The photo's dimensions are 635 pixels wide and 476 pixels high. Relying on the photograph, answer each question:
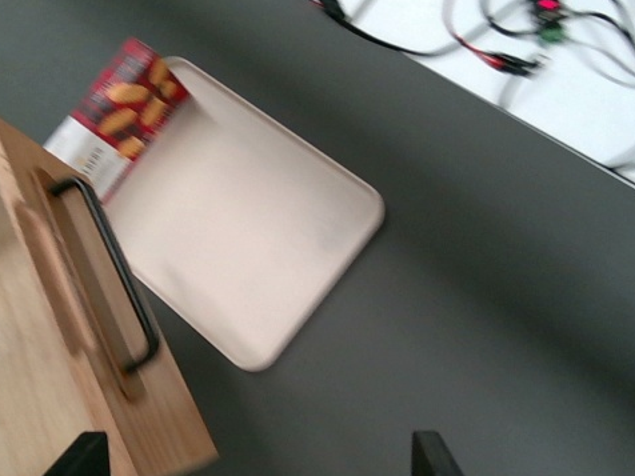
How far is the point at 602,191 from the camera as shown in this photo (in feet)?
1.961

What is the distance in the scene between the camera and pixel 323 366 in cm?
60.0

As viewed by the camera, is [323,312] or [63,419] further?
[323,312]

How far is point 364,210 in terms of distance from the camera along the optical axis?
0.631m

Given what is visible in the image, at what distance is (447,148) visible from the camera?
0.635 meters

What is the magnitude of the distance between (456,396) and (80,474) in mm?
516

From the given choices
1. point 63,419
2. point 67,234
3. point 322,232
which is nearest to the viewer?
point 67,234

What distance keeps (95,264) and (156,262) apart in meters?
0.279

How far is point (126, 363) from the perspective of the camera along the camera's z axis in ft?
1.155

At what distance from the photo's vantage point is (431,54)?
660mm

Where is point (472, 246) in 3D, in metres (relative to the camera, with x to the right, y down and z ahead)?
(0.179, 0.010, 0.605)

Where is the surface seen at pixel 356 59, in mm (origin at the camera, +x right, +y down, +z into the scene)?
(50, -230, 679)

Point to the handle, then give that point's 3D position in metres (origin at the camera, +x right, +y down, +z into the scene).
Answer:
(128, 275), at (-0.140, 0.028, 0.374)

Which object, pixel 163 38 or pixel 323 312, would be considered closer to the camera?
pixel 323 312

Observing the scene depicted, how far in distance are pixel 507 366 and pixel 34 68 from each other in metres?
0.772

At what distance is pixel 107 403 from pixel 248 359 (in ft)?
1.025

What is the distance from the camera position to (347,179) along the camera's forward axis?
0.644 meters

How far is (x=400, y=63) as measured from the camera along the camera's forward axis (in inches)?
26.33
